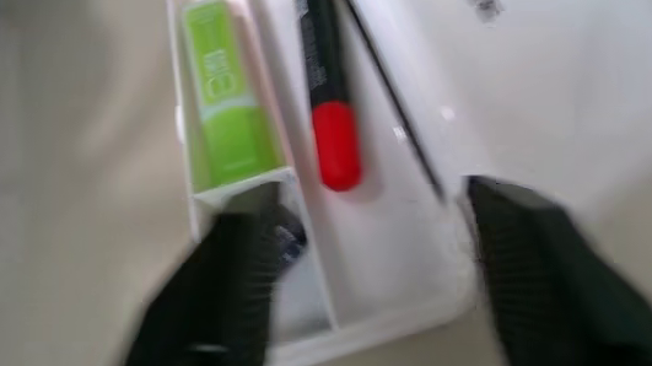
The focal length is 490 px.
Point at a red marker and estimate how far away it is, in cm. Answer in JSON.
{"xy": [332, 116], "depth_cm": 17.1}
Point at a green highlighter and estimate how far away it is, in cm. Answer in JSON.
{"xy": [242, 149], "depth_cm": 16.8}
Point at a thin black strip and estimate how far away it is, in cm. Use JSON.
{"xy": [435, 183], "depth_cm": 16.5}
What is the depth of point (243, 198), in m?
0.097
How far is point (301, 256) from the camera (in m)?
0.159
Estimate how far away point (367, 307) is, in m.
0.142
